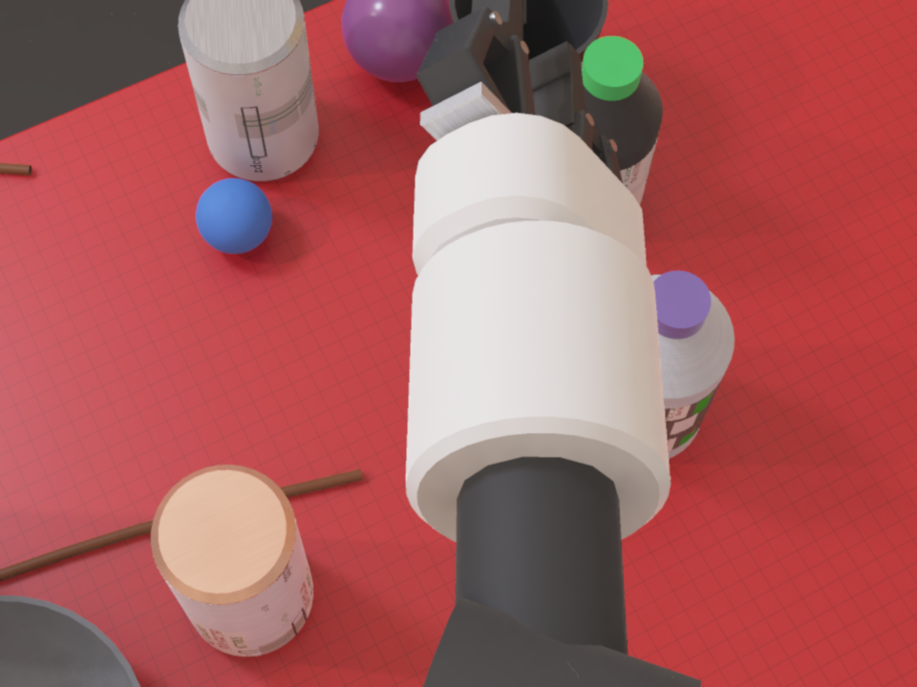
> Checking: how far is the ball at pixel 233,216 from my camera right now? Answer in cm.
86.4 centimetres.
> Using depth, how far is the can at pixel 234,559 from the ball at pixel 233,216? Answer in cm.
23.3 centimetres.
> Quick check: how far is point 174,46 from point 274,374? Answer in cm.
113.3 centimetres.
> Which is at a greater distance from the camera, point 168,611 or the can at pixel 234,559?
Point 168,611.
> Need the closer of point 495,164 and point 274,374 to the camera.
Point 495,164.
